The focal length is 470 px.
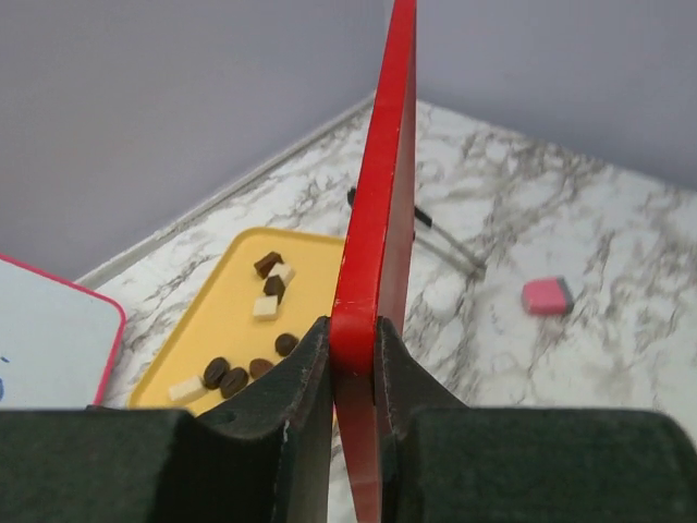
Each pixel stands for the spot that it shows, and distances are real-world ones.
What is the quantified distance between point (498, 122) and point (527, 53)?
14.1 centimetres

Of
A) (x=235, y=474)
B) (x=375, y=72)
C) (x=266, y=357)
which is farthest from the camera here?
(x=375, y=72)

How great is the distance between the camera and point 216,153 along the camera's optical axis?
74.2 centimetres

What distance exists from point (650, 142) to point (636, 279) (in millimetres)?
270

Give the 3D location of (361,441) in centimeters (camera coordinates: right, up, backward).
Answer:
(0.4, -5.7, -14.9)

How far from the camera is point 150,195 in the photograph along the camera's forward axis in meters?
0.69

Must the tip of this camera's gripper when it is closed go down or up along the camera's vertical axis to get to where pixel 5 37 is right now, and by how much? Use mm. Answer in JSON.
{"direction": "up", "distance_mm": 242}

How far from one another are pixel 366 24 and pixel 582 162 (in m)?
0.46

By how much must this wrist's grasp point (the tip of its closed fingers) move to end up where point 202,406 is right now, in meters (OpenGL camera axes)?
(-0.155, -0.131, -0.351)

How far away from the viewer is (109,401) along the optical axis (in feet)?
1.70

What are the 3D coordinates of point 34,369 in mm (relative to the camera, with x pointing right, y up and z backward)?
(-297, -103, -462)

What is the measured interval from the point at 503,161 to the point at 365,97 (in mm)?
337

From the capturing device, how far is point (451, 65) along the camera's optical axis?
0.87m

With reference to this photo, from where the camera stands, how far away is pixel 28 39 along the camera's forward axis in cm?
50.0

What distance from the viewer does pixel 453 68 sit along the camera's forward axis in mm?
868

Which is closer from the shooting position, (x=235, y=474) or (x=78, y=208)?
(x=235, y=474)

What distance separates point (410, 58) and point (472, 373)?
0.36 m

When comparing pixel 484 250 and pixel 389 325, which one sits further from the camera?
pixel 484 250

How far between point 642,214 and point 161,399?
67.1cm

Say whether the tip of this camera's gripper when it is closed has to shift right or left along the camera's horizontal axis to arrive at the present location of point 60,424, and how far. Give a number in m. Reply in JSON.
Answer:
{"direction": "left", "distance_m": 0.023}

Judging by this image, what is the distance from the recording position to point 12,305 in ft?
1.57

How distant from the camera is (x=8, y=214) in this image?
56.1 cm

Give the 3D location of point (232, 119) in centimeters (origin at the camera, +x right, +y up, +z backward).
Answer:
(-17.7, 21.8, -73.7)

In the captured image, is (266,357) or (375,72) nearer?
(266,357)

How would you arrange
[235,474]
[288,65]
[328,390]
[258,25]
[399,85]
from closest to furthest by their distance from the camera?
[235,474] → [328,390] → [399,85] → [258,25] → [288,65]

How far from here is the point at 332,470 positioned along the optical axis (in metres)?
0.45

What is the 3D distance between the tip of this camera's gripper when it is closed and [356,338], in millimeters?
22
